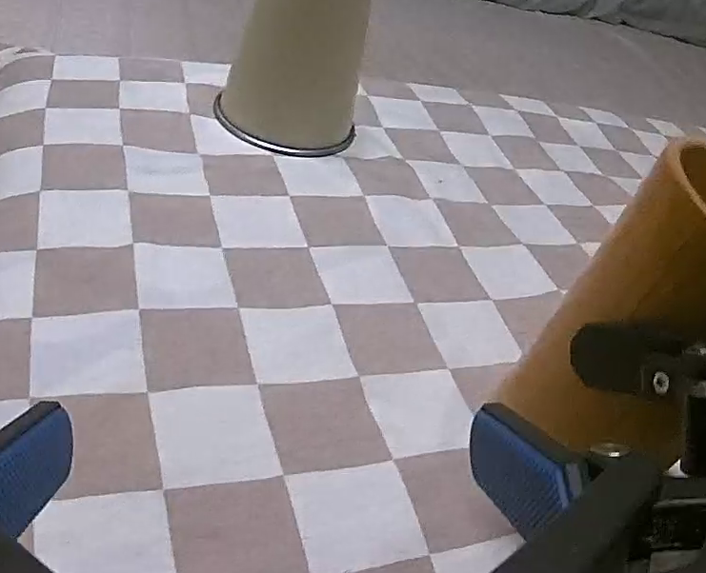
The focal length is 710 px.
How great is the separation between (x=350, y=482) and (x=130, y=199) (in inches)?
6.42

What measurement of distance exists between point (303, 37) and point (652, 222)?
22.9cm

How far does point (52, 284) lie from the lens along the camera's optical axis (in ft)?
0.841

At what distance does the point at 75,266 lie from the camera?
0.873 feet

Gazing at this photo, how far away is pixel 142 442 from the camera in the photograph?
0.715ft

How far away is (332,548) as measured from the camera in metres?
0.210

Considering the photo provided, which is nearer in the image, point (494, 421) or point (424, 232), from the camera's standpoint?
point (494, 421)

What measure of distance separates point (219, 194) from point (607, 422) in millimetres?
207

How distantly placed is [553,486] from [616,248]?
0.106 metres

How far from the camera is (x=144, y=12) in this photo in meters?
0.656

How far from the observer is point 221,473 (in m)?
0.219

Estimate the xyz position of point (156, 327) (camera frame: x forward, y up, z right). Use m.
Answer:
(0.256, -0.016, -0.072)

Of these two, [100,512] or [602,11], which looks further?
[602,11]

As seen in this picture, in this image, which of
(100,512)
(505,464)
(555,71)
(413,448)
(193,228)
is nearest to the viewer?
(505,464)

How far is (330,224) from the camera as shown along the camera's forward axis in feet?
1.110

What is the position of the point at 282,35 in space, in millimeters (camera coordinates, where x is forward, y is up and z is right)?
(352, 130, -35)

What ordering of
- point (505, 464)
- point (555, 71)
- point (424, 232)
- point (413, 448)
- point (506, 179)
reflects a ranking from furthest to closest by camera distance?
point (555, 71)
point (506, 179)
point (424, 232)
point (413, 448)
point (505, 464)

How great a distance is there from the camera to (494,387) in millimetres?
285

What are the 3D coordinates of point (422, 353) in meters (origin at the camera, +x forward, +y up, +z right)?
(0.289, -0.027, 0.028)

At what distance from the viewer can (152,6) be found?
0.675 metres

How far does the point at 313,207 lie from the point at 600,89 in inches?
25.75

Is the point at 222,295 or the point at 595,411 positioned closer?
the point at 595,411

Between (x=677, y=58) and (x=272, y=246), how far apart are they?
1076 mm
